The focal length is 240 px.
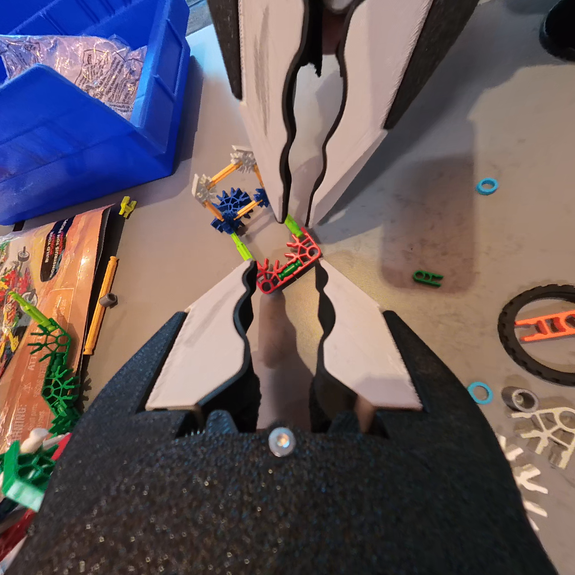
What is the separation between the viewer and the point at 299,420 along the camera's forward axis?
136 millimetres

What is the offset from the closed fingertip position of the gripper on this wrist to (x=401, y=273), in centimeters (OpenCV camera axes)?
(6.7, 0.7, -1.0)

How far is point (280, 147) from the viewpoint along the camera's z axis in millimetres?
116

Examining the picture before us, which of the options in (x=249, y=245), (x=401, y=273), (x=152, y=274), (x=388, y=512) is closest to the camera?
(x=388, y=512)

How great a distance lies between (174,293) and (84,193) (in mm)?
173

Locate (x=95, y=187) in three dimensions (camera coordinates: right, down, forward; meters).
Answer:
(-0.195, -0.101, 0.245)

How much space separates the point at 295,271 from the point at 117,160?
0.19 metres

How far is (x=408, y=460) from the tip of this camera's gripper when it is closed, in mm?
117

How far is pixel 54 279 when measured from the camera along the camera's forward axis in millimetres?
216

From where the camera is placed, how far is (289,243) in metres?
0.16

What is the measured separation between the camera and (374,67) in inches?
3.56

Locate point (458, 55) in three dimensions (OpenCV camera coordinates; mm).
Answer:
(122, -166, 172)

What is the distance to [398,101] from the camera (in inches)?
3.76

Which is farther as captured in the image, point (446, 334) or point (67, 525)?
point (446, 334)

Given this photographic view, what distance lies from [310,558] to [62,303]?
0.830 ft

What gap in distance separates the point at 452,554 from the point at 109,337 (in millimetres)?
237

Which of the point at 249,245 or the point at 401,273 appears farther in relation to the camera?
the point at 249,245

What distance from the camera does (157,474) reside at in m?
0.05

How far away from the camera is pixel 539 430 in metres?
0.10

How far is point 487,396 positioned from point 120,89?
37.3 centimetres

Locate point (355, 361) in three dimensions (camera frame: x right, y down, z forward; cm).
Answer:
(2.1, 2.3, 7.3)

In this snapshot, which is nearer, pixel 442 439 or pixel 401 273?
pixel 442 439

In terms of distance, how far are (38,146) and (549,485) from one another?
0.37 meters

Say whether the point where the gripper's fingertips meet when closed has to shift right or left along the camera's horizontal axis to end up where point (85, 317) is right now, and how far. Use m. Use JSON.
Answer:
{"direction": "left", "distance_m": 0.167}

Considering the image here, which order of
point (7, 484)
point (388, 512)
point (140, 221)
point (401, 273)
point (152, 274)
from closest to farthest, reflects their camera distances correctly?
point (388, 512), point (7, 484), point (401, 273), point (152, 274), point (140, 221)

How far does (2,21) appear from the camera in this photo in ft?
0.88

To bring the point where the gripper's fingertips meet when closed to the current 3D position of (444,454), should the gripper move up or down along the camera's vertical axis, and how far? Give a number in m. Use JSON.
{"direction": "down", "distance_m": 0.052}
